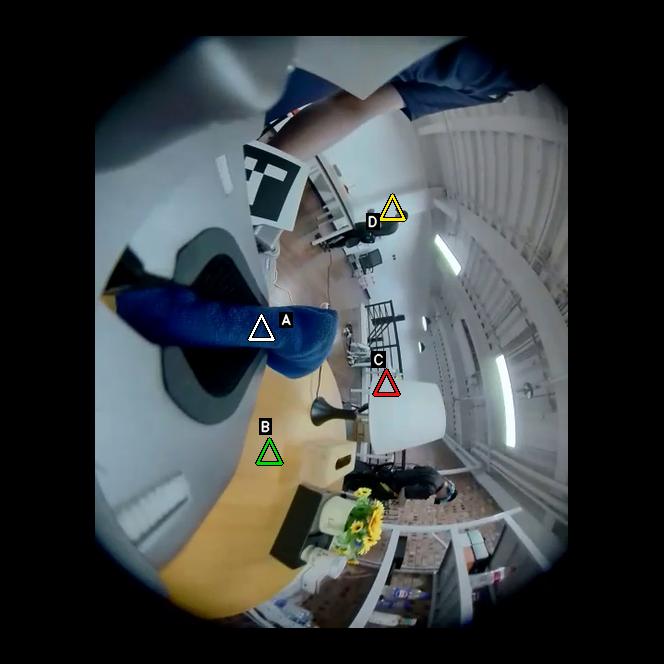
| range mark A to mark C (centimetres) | 34.2 |
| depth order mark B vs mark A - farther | mark B |
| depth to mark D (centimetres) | 269.1 |
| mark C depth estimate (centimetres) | 33.8 |
